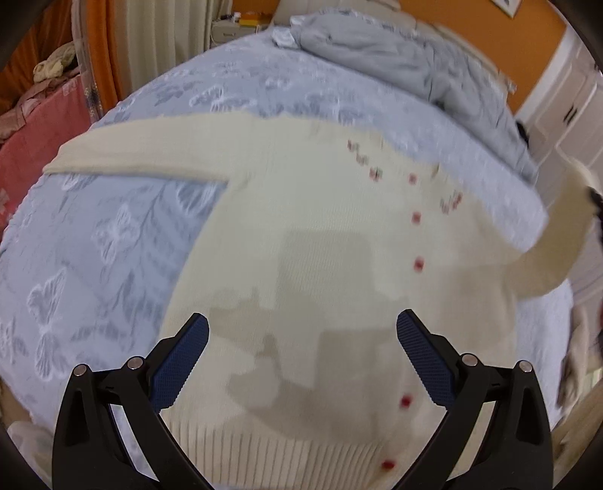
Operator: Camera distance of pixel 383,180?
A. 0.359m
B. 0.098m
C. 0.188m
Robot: A.
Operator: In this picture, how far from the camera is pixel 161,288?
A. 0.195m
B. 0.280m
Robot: A.
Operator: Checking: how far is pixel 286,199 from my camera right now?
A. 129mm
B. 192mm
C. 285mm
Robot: C.
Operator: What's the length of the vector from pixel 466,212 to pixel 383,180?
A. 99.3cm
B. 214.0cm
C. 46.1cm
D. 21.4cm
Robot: D.
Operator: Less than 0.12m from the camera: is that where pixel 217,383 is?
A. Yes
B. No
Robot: B.
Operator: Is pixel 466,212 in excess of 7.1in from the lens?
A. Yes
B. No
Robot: A.
